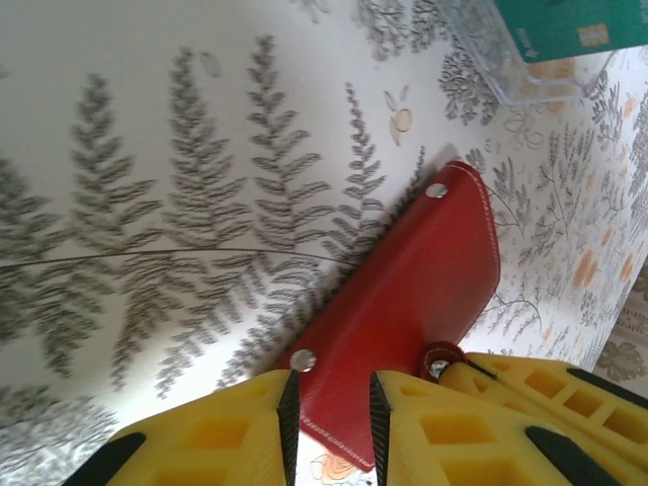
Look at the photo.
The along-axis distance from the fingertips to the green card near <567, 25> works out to 8.8 cm.
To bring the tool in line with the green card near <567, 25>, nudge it right.
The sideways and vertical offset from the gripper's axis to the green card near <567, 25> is 8.2 cm right and 8.1 cm up.
